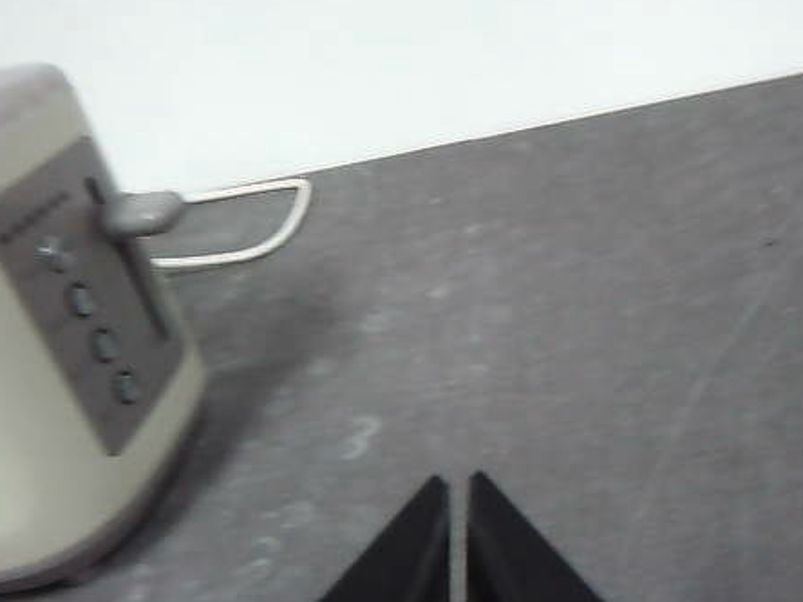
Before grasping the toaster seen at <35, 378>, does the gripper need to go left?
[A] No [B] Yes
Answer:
[B]
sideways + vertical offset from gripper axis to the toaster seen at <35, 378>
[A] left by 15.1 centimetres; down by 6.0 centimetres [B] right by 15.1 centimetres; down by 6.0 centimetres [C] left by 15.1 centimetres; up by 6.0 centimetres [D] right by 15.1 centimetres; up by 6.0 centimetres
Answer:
[A]
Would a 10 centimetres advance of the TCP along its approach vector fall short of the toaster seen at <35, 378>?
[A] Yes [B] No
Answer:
[A]
